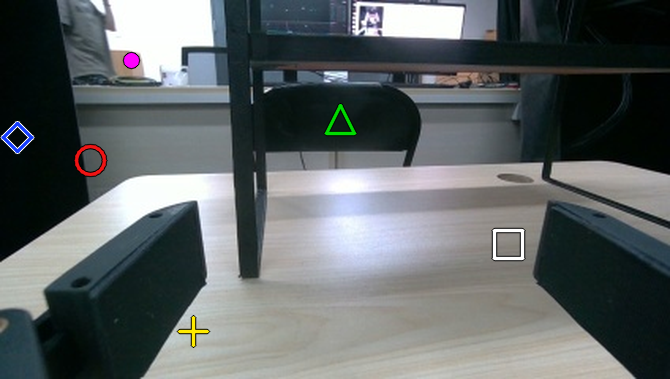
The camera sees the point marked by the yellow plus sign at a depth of 22.0 centimetres.
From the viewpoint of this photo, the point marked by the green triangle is 77.7 centimetres away.
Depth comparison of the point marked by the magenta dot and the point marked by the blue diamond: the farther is the point marked by the magenta dot.
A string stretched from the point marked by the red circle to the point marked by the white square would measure 153.0 centimetres.
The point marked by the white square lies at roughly 33.9 centimetres from the camera.
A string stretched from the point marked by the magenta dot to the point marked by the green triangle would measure 334.6 centimetres.
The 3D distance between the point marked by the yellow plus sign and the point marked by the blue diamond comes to 116.3 centimetres.
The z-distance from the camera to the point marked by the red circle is 134.8 centimetres.
